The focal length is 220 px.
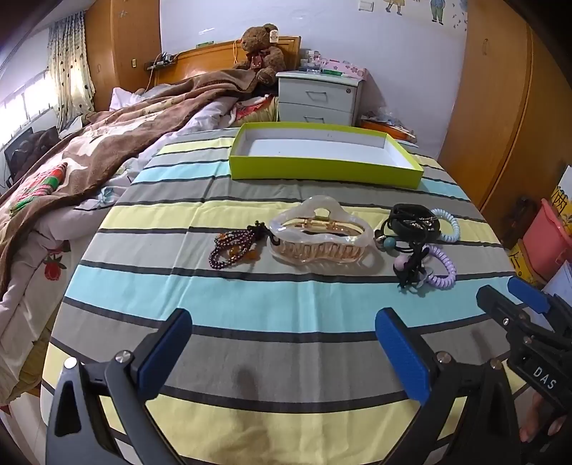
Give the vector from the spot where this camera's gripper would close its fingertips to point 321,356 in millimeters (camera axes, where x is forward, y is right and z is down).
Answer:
(8, 27, 42)

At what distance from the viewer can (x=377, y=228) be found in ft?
0.740

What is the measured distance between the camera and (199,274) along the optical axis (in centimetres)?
18.1

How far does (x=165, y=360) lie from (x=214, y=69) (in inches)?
75.91

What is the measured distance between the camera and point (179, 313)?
0.330 feet

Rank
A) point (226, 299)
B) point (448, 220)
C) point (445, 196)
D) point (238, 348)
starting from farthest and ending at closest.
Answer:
point (445, 196) → point (448, 220) → point (226, 299) → point (238, 348)

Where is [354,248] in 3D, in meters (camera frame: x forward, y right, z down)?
(0.174, 0.059, 0.002)

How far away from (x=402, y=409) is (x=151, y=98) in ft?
5.484

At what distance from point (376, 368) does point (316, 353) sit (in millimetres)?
47

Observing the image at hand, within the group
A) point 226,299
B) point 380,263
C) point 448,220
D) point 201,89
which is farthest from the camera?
point 201,89

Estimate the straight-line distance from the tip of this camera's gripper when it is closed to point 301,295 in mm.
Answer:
43

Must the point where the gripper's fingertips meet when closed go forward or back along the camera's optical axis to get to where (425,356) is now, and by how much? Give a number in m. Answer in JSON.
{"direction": "back", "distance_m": 0.066}

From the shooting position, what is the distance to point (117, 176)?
425 millimetres

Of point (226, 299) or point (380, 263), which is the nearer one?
point (226, 299)

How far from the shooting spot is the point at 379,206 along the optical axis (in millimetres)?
250

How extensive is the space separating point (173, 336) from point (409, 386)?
0.349 feet

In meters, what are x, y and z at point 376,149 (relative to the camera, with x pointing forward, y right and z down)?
(0.369, 0.181, -0.186)

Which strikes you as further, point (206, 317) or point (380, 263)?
point (380, 263)

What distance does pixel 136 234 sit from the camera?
0.692 ft

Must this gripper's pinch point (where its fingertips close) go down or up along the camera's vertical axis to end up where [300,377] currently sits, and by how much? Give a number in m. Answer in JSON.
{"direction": "down", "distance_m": 0.053}

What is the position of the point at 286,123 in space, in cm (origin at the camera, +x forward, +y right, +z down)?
(35.2, 0.7, -22.1)

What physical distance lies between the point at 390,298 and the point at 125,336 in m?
0.227

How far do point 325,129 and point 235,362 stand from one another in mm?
389

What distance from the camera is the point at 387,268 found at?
7.49 inches

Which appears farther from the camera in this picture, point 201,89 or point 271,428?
point 201,89

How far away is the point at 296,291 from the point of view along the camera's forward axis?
0.173 metres

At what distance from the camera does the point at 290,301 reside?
167mm
